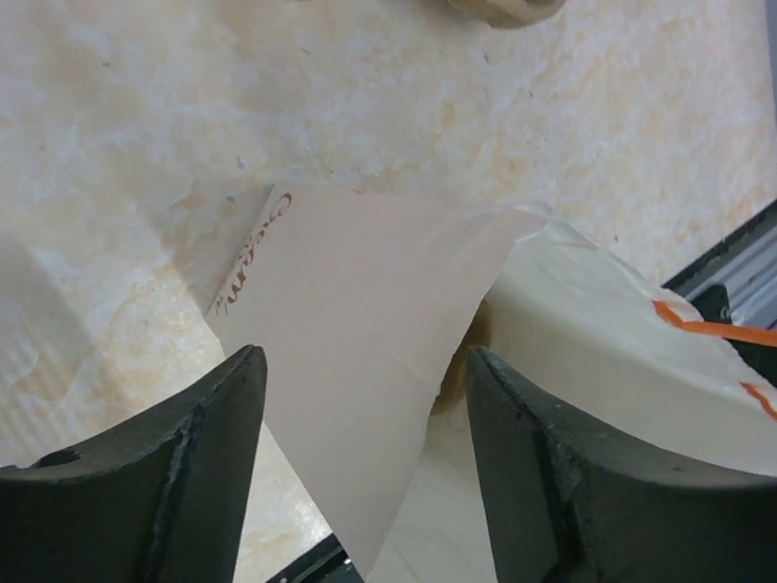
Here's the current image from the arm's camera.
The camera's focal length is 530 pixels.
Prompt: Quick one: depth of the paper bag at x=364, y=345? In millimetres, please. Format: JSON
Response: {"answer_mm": 179}

